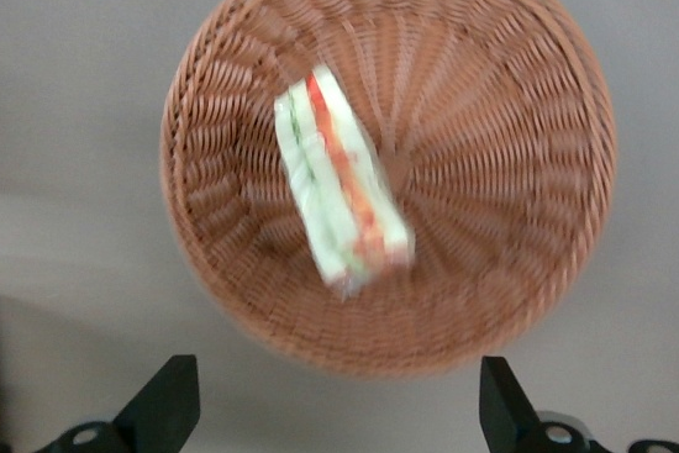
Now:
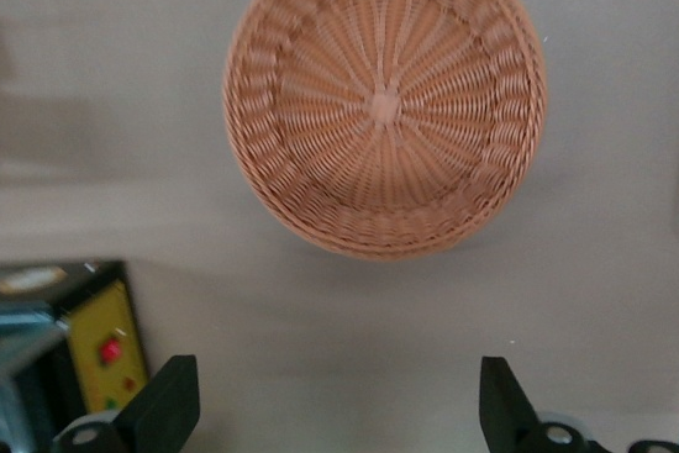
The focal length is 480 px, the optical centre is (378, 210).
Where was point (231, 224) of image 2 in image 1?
[150, 276]
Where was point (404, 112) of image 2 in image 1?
[414, 185]
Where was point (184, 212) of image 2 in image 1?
[85, 250]
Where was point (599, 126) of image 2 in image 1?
[645, 245]
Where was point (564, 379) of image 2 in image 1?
out of view
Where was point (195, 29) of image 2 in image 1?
[141, 6]
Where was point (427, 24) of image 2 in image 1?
[468, 75]
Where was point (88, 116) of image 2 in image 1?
out of view
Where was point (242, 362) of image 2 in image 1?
hidden
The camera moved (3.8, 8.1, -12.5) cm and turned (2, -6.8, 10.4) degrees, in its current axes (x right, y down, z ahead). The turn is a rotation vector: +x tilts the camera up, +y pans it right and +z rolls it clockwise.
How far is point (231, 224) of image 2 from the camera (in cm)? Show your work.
Match in image 1: (150, 276)
Lens distortion: small
Without the rotation = (150, 276) rotated by (-2, 6.8, -10.4) degrees = (231, 323)
Disparity in y = 323 - 224 = 99 px
Pixels from centre = 323 - 210 = 113 px
Depth = (focal length * move down - pixels from centre * move ahead) / disparity = (480 * 8.1 - 113 * (-12.5)) / 99 = (3888 - (-1412.5)) / 99 = 5300.5 / 99 = 53.5 cm
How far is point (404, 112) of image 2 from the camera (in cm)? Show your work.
Match in image 1: (414, 185)
Lens distortion: small
Without the rotation = (414, 185) rotated by (-2, 6.8, -10.4) degrees = (468, 190)
Disparity in y = 190 - 112 = 78 px
Pixels from centre = 190 - 210 = -20 px
Depth = (focal length * move down - pixels from centre * move ahead) / disparity = (480 * 8.1 - (-20) * (-12.5)) / 78 = (3888 - 250) / 78 = 3638 / 78 = 46.6 cm
